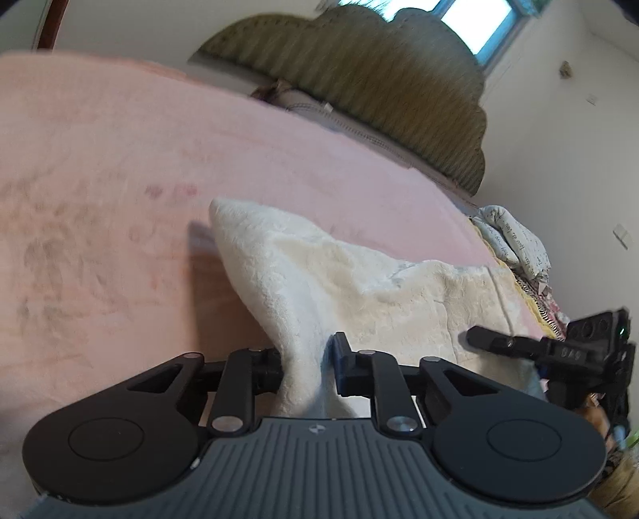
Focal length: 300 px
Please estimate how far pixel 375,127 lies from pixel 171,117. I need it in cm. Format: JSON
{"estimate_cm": 138.2}
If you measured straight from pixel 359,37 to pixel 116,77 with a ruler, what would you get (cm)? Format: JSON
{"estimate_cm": 117.6}
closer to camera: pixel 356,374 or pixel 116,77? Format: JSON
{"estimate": "pixel 356,374"}
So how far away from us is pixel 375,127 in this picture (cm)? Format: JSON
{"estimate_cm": 146.3}
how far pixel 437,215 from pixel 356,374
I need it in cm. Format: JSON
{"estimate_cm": 61.5}
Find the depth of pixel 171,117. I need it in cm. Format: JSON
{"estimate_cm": 31.0}
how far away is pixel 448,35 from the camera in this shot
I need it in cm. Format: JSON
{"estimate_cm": 110.3}
